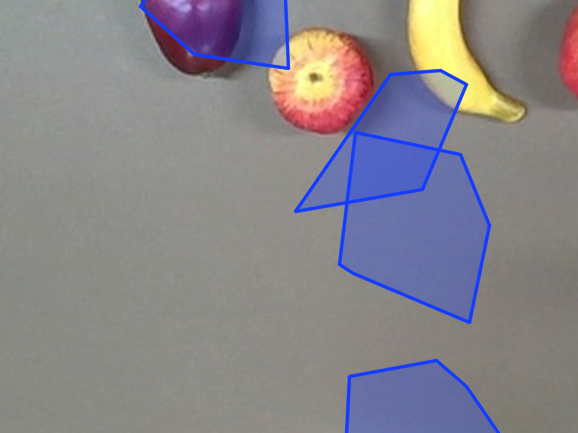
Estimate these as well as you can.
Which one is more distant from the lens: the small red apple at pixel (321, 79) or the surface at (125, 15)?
the surface at (125, 15)
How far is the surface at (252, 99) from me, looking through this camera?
626mm
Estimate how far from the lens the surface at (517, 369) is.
631mm
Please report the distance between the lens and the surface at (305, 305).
652mm
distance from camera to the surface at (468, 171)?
606mm
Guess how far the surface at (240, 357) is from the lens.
671mm
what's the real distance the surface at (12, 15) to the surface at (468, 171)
361mm
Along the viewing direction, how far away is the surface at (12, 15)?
646mm
